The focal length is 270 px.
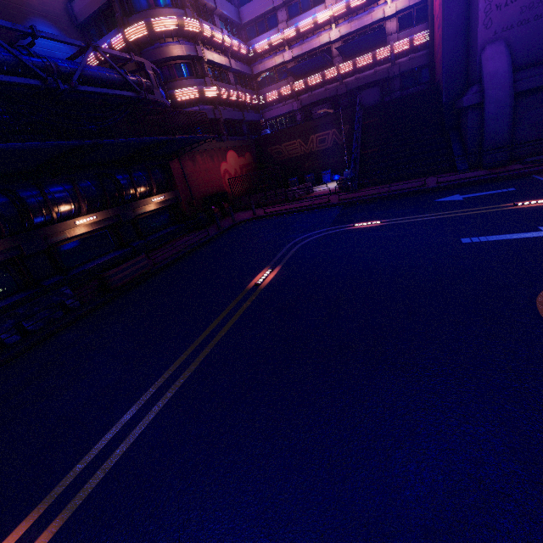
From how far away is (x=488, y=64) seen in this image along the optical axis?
1422cm

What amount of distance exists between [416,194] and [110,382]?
15.8 m

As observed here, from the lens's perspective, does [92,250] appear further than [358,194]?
No

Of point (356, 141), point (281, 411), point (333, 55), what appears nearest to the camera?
point (281, 411)

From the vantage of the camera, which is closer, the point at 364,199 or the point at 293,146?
the point at 364,199

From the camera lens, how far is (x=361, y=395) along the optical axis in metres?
4.11

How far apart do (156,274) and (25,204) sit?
6.21 metres

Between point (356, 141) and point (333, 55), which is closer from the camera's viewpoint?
point (356, 141)

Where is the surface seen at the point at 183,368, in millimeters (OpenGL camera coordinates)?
(-1866, -2064, -5770)

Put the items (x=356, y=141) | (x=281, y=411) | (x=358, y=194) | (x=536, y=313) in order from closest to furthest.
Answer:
(x=281, y=411) → (x=536, y=313) → (x=358, y=194) → (x=356, y=141)

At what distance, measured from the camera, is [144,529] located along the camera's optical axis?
318 cm

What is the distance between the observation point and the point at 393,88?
1070 inches

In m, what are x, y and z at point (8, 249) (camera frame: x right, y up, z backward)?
(-10.88, 0.93, -11.21)

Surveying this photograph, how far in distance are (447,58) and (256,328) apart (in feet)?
70.9

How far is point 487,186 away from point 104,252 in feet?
66.0

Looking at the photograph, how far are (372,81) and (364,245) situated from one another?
26154 millimetres

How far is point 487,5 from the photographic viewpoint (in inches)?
545

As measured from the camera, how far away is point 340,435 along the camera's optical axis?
362 centimetres

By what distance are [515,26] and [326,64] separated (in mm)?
17713

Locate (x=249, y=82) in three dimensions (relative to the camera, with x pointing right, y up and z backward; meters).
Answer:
(-2.61, 21.91, -31.52)

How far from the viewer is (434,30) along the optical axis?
23.0m

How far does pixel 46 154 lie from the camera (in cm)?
1023

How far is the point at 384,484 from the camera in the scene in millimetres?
3000
